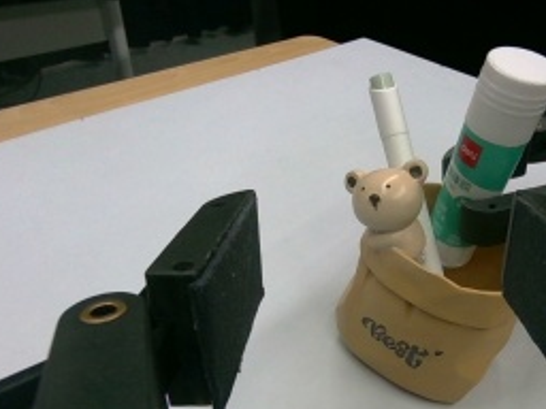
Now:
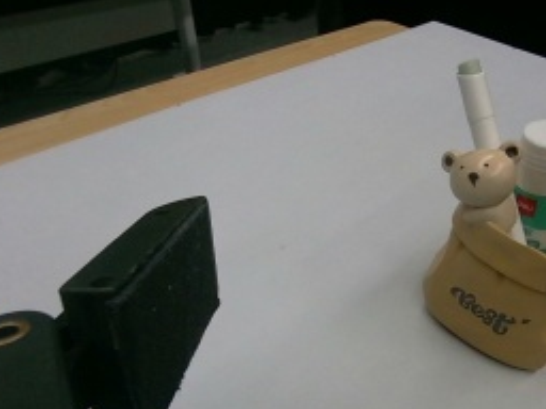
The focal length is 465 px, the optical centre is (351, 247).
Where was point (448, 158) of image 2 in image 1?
[351, 179]
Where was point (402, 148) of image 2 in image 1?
[324, 165]
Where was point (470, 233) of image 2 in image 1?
[377, 260]
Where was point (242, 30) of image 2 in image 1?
[179, 44]
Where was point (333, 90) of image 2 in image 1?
[255, 105]
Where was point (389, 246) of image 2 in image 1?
[304, 270]
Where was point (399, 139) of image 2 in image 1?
[322, 156]
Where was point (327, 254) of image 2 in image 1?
hidden
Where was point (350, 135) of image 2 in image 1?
[270, 152]
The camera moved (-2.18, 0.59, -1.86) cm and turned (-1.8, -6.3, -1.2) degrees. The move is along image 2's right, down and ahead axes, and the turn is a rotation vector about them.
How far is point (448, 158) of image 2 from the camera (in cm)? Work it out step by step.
Match in image 1: (351, 179)
Lens distortion: small
Corrected for the turn = (351, 179) rotated by (1.8, 6.3, 1.2) degrees = (404, 164)
Shift in x = 404 − 448 = -44 px
Pixels from centre = 404 − 351 = 53 px
Depth = (focal length × move right − pixels from centre × move ahead) ÷ shift = (465 × (-2.18) − 53 × (-1.86)) ÷ (-44) = (-1013.7 − (-98.58)) ÷ (-44) = -915.12 ÷ (-44) = 20.8 cm
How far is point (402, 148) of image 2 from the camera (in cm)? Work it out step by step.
Match in image 1: (324, 165)
Lens distortion: small
Corrected for the turn = (324, 165) rotated by (1.8, 6.3, 1.2) degrees = (377, 150)
Shift in x = 377 − 402 = -25 px
Pixels from centre = 377 − 351 = 26 px
Depth = (focal length × move right − pixels from centre × move ahead) ÷ shift = (465 × (-2.18) − 26 × (-1.86)) ÷ (-25) = (-1013.7 − (-48.36)) ÷ (-25) = -965.34 ÷ (-25) = 38.6 cm
